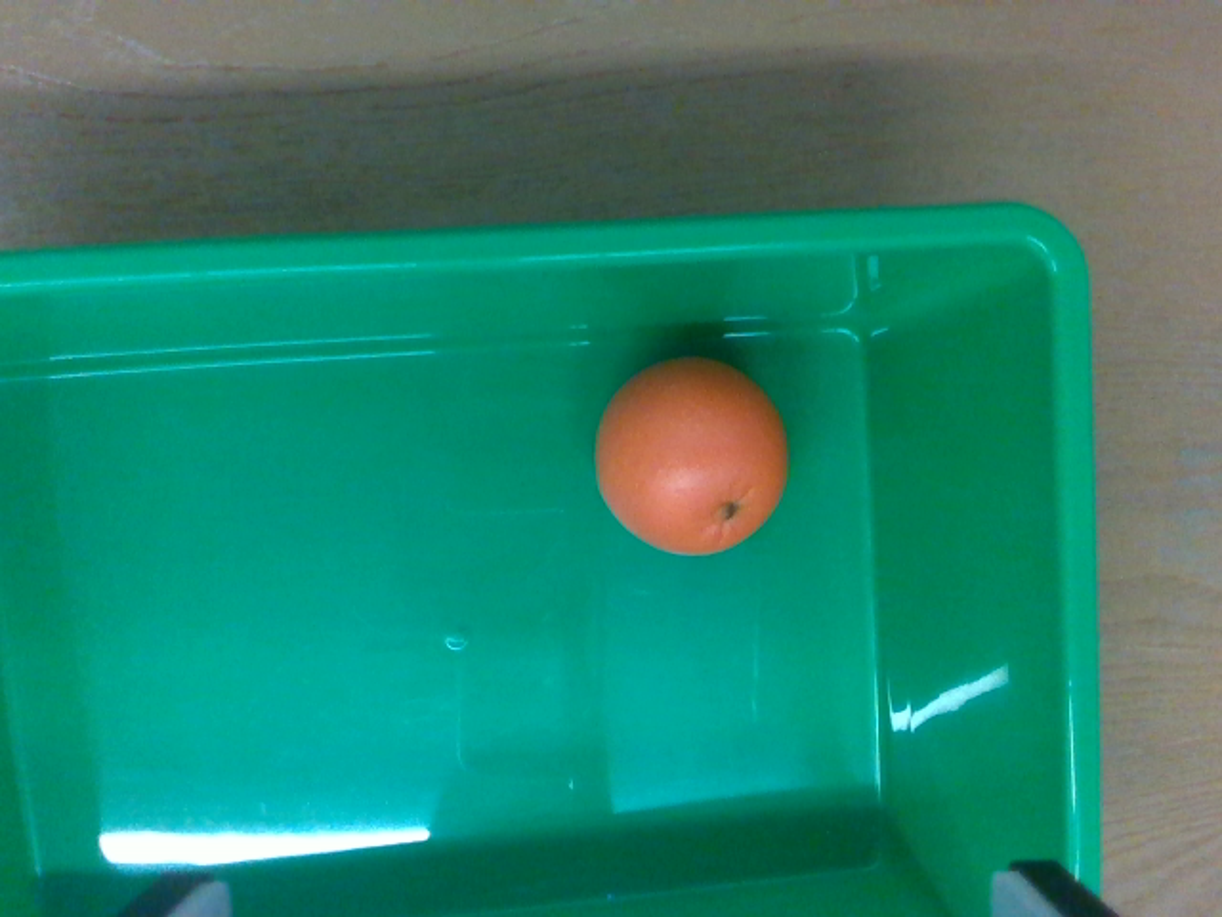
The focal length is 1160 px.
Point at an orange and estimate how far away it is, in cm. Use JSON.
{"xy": [692, 455], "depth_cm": 40.0}
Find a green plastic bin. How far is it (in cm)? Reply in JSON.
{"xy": [984, 478], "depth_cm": 39.3}
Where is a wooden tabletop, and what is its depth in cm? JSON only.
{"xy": [573, 106], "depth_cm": 45.4}
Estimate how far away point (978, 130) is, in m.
0.470
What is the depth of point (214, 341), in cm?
43.7
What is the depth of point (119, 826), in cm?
45.9
